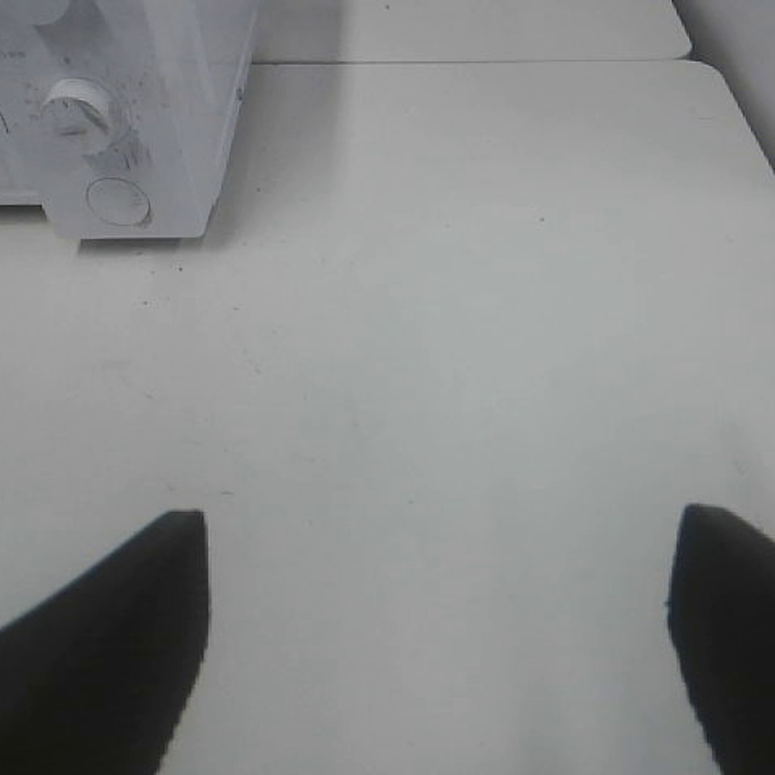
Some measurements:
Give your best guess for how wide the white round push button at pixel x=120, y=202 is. 36 millimeters.
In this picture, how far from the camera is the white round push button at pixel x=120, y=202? 493 millimeters.
